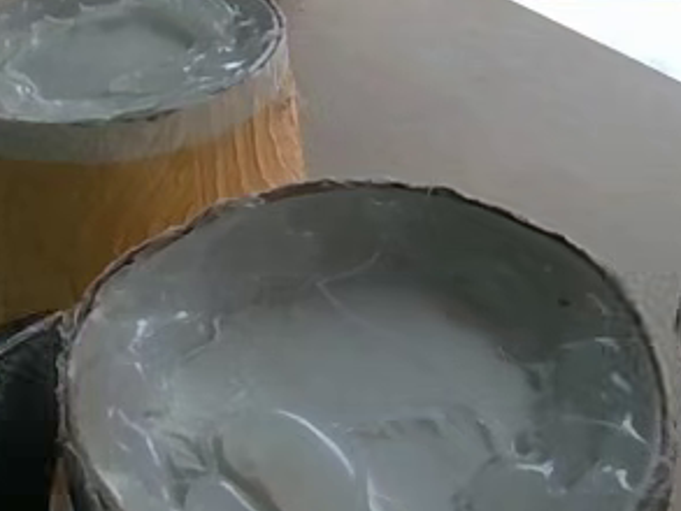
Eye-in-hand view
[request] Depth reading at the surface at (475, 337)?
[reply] Approximately 0.088 metres
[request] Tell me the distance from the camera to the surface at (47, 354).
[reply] Approximately 0.094 metres
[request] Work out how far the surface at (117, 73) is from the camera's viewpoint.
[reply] Approximately 0.128 metres
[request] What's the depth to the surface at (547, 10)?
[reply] Approximately 0.321 metres
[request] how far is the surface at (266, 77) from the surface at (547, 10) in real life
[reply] Approximately 0.219 metres
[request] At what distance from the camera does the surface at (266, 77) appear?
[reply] Approximately 0.128 metres
